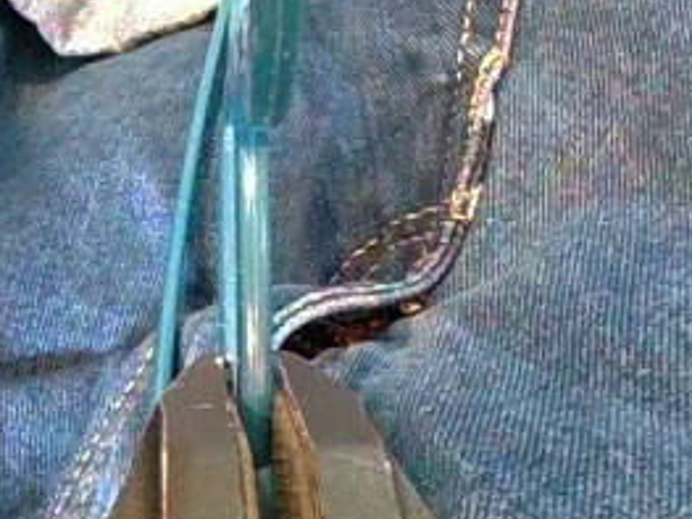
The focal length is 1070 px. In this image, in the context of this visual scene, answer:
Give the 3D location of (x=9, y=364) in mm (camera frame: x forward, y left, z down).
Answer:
(161, 52, 17)

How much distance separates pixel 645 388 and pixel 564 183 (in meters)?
0.048

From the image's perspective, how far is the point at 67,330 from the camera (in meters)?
0.164

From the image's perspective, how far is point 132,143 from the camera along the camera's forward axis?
7.76 inches

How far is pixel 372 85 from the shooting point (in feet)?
0.626

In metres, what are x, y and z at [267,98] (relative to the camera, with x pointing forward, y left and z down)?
(0.099, 0.007, -0.015)

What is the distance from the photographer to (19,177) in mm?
198

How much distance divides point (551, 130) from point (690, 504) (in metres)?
0.078

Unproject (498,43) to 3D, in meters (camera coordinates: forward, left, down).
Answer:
(0.190, -0.025, -0.037)

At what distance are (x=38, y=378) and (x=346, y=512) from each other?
0.288 feet

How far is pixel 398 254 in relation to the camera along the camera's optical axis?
16.7cm

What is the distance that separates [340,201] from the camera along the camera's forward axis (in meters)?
0.177

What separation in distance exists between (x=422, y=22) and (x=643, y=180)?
5.4 cm

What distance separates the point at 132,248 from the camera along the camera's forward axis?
0.576 feet

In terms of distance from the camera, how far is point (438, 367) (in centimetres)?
13.2

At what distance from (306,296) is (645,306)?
45mm

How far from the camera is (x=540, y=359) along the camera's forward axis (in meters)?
0.132
